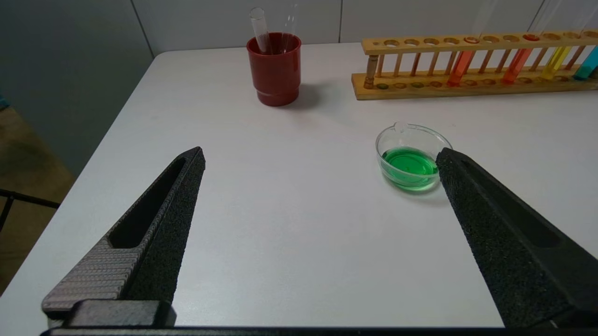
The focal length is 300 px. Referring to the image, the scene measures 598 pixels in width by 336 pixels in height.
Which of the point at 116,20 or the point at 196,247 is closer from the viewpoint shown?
the point at 196,247

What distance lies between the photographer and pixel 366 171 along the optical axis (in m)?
0.382

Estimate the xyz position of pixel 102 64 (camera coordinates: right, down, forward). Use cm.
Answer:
(-44.2, -23.1, 68.1)

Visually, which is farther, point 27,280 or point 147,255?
point 27,280

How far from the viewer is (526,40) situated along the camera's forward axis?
43.0 centimetres

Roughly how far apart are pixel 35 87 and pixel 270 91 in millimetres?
659

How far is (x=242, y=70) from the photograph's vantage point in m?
0.571

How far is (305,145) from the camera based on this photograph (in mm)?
420

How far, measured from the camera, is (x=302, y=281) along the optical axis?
0.948 ft

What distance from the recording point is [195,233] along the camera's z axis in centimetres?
32.9

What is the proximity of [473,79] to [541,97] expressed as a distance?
105 mm

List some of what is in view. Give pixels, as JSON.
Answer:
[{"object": "beaker", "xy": [411, 156]}]

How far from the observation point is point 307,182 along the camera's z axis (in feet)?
1.225

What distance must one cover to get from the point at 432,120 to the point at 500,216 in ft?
1.320

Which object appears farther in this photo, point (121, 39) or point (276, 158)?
point (121, 39)

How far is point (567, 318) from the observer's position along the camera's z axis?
6.2cm

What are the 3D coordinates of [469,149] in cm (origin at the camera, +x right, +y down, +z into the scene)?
(23.4, -2.2, 40.4)

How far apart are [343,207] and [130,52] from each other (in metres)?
0.604
